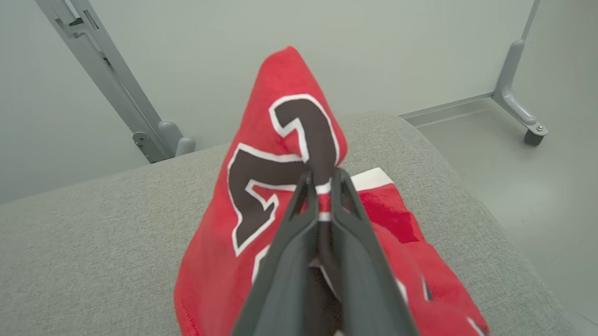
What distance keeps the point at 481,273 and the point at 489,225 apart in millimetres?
57

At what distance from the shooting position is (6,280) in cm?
28.9

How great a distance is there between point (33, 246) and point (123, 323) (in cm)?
16.5

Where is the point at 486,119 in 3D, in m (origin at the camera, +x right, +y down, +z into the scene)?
(0.628, -0.163, 0.912)

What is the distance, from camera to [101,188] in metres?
0.371

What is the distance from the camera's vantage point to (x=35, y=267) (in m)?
0.296

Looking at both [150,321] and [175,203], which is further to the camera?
[175,203]

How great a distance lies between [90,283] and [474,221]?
376mm

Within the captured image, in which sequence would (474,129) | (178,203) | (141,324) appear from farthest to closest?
(474,129) → (178,203) → (141,324)

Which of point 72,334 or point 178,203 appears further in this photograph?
point 178,203

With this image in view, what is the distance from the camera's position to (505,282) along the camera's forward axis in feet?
0.777

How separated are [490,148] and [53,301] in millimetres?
1008

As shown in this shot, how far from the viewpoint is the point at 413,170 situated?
1.097ft

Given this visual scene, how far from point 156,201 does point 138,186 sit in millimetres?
45

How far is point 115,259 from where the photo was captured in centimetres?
28.8

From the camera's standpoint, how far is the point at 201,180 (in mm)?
349

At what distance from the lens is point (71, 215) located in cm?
34.2

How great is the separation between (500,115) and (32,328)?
1.166 meters

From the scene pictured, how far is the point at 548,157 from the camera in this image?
772 millimetres

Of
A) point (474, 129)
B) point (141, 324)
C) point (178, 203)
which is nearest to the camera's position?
point (141, 324)

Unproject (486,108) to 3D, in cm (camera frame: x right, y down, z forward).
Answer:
(63.6, -20.0, 92.2)

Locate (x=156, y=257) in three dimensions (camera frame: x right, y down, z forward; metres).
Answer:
(-0.138, 0.087, 0.284)

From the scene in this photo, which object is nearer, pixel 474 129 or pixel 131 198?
pixel 131 198
